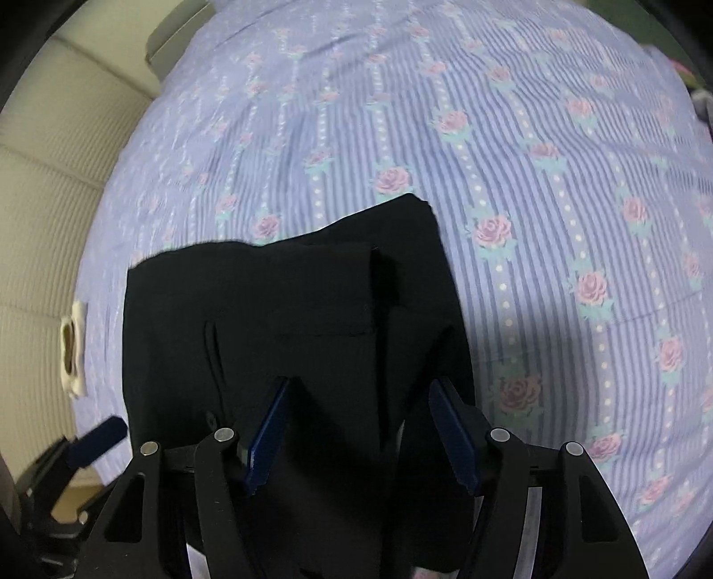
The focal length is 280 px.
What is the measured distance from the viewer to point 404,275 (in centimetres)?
13.7

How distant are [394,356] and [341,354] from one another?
0.075 feet

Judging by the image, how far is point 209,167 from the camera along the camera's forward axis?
9.44 inches

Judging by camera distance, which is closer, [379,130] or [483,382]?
[483,382]

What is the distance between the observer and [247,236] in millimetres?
193

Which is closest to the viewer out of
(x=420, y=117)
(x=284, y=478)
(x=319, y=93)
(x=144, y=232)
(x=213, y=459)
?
(x=213, y=459)

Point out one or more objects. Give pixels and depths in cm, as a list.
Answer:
- bed (534, 178): 12.1 cm
- pants (289, 334): 12.6 cm

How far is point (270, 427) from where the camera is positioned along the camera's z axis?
0.279ft

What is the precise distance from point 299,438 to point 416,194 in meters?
0.143

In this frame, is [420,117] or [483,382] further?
[420,117]

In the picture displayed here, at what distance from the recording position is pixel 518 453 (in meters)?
0.062

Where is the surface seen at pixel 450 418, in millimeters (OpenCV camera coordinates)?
(32, 39, 88)

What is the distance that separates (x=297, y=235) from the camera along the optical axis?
173 millimetres

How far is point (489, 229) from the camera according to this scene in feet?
0.424

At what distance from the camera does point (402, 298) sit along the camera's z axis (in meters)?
0.134

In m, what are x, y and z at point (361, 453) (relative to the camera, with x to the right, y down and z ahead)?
(0.001, 0.065, 0.111)

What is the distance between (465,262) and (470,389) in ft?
0.207

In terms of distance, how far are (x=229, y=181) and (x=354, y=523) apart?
277 millimetres
